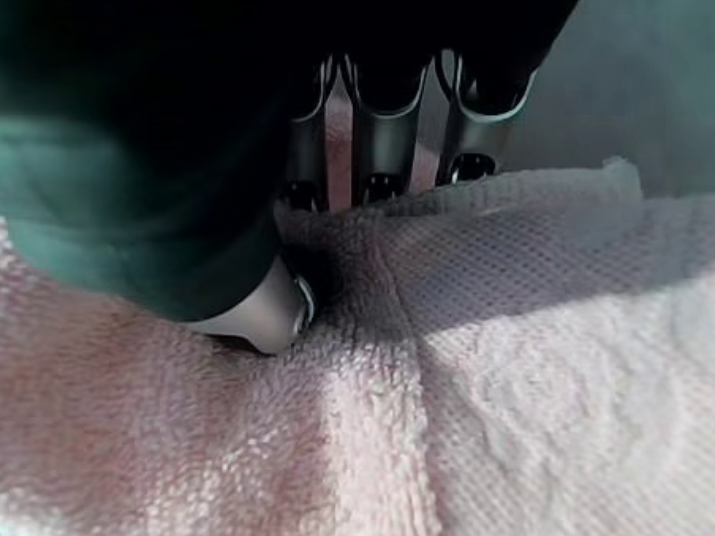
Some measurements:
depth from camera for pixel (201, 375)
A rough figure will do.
9 centimeters

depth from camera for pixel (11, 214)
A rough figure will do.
6 centimeters

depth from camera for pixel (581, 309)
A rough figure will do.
11 centimeters

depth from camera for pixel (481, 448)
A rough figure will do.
10 centimeters

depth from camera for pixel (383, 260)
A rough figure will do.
11 centimeters

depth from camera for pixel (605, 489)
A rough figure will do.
10 centimeters

